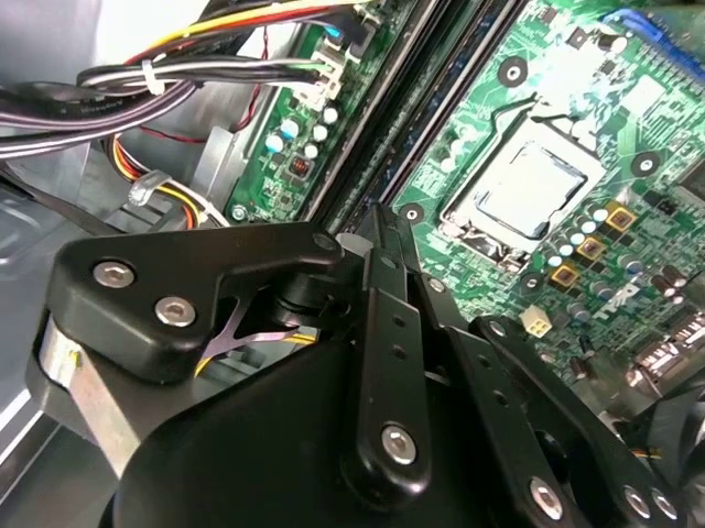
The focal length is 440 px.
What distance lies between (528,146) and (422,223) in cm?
5.9

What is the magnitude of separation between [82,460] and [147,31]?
19.5 cm

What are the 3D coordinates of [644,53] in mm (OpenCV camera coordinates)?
(116, -82, 171)

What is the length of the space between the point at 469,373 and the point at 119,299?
0.067 m

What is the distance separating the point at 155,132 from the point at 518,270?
19.3 centimetres

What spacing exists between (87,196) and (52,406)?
0.128 metres

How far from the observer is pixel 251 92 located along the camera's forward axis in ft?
0.654

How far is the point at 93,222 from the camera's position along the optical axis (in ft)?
0.503

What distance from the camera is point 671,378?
0.782ft

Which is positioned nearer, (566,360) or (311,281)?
(311,281)

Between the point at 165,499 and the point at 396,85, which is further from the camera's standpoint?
the point at 396,85

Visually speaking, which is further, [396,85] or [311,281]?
[396,85]

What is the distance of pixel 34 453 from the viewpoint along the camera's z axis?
17.3cm

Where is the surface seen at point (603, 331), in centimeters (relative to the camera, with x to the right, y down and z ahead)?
(14.1, 4.0, 24.3)

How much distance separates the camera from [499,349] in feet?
0.377

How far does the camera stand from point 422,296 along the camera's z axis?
0.124 metres

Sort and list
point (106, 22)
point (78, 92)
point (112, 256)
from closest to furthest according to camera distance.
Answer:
1. point (112, 256)
2. point (78, 92)
3. point (106, 22)

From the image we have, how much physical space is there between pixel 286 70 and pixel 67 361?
11.3 cm

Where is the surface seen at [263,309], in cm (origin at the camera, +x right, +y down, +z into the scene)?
(-2.2, 1.3, 11.3)

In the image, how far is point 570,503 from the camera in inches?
2.73

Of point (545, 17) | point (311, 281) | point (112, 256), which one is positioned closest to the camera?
point (112, 256)

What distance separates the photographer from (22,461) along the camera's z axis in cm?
16.3

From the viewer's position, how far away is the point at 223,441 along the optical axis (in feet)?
0.199
